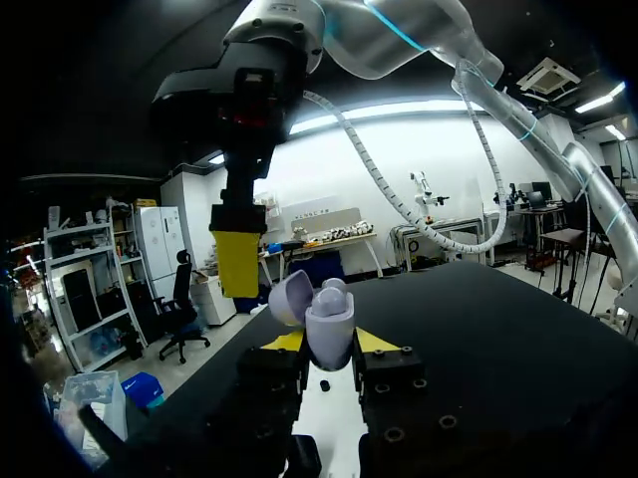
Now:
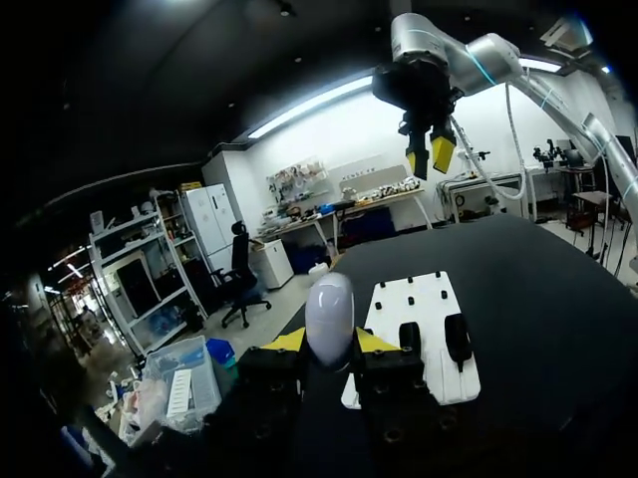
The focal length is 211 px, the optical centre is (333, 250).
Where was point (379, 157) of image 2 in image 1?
[334, 198]
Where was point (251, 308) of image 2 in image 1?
[189, 343]
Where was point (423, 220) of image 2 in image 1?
[373, 265]
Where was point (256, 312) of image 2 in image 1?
[194, 348]
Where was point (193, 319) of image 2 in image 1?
[132, 345]
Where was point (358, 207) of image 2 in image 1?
[307, 249]
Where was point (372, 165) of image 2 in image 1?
[326, 206]
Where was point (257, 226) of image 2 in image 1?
[205, 257]
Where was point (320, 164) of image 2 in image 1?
[274, 200]
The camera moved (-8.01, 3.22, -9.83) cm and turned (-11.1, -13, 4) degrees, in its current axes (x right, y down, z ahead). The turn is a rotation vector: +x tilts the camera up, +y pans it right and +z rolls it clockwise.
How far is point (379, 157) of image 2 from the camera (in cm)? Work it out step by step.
In image 1: (334, 198)
Lens distortion: too large to triangulate
Depth: about 288.0 cm
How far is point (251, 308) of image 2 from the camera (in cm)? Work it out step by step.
In image 1: (189, 343)
Lens distortion: too large to triangulate
Depth: about 250.7 cm
